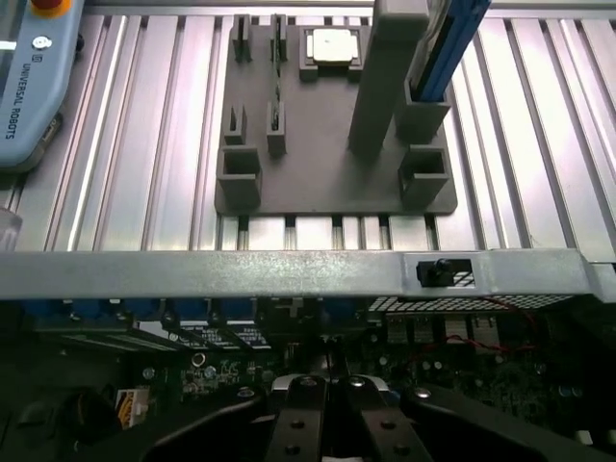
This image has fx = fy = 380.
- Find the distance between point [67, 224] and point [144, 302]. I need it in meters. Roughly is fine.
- around 0.22 metres
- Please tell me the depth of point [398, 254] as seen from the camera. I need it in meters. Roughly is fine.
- around 0.13 metres
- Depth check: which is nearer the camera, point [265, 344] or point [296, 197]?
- point [265, 344]
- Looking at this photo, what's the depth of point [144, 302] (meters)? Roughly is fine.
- around 0.15 metres
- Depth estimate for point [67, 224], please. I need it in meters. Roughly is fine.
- around 0.32 metres
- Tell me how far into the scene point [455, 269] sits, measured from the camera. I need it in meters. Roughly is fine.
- around 0.13 metres
